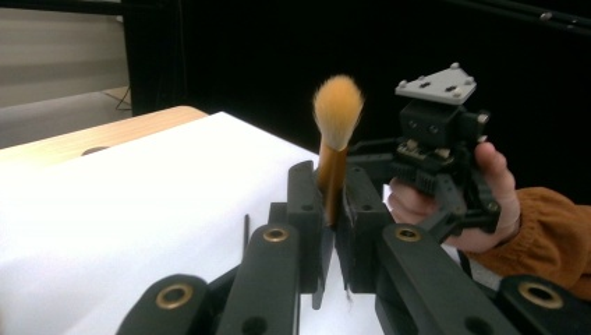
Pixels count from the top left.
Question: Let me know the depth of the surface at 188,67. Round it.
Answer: 1.4 m

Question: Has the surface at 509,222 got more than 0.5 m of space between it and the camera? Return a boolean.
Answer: false

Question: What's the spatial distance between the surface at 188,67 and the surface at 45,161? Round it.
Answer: 1.1 m

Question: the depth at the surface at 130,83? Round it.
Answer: 1.3 m

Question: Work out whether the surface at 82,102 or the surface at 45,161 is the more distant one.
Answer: the surface at 82,102

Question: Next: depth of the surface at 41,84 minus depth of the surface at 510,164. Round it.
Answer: 0.4 m

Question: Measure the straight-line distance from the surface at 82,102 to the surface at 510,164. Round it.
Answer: 2.1 m

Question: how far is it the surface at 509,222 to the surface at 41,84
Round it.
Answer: 1.7 m

